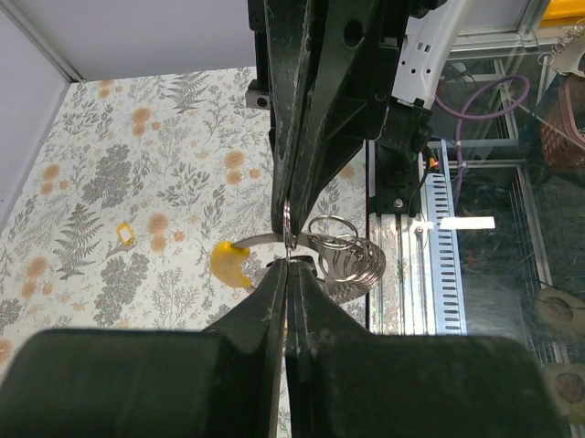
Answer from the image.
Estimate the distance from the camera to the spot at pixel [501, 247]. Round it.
51 centimeters
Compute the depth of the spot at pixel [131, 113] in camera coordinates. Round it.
77 centimeters
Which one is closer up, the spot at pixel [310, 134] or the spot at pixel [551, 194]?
the spot at pixel [310, 134]
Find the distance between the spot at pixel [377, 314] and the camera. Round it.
51 centimeters
